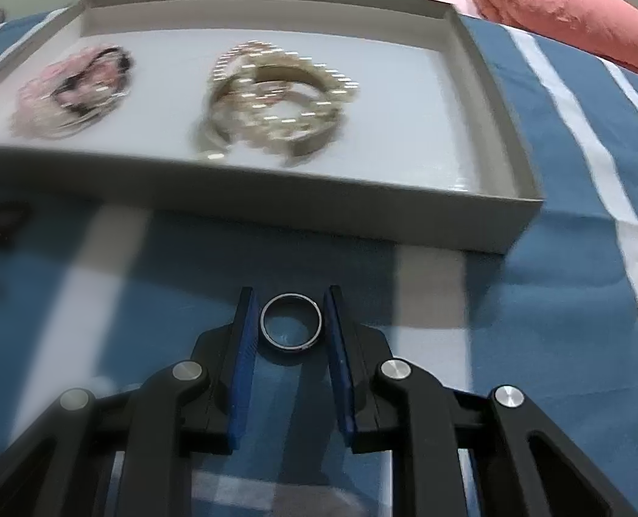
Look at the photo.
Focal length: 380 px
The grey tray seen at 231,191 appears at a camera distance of 5 inches.
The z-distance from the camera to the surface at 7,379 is 4 inches.
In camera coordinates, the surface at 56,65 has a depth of 8 inches.
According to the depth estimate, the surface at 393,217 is 5 inches from the camera.
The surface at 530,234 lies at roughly 6 inches from the camera.
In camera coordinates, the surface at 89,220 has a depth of 6 inches.
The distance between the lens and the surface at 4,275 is 5 inches.
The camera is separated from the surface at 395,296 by 5 inches.
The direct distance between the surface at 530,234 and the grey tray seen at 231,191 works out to 5 inches.
